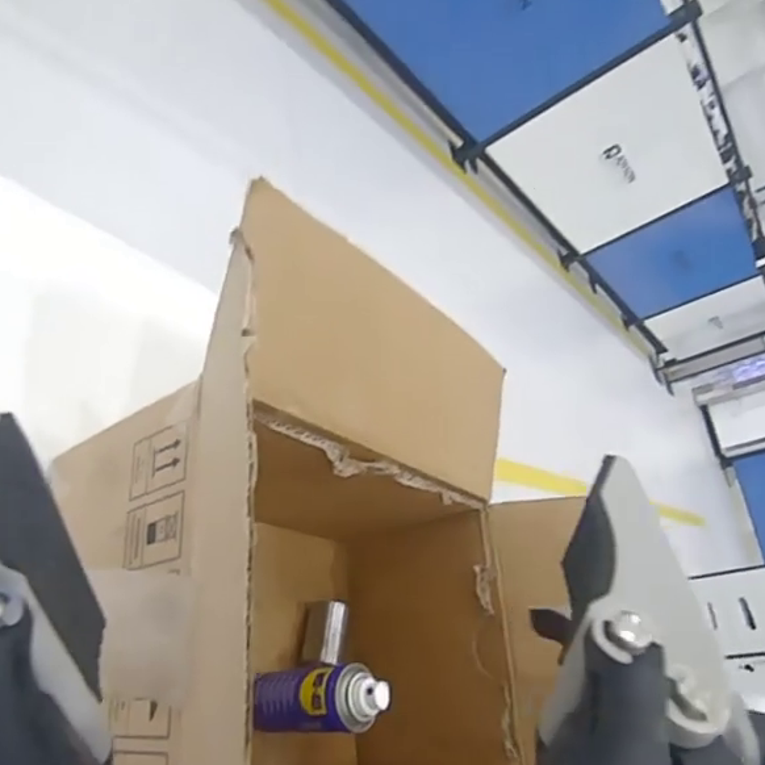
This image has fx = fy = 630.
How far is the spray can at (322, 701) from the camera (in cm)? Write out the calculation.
Physical size ≈ 4.6 cm
Opposite edges: (322, 664), (322, 732)
Size in pixels = 732 - 664 = 68 px
Distance = focal length * physical size / size in pixels = 630 * 4.6 / 68 = 42.6 cm
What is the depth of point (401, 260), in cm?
231.1
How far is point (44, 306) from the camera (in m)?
0.444
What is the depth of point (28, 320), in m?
0.432
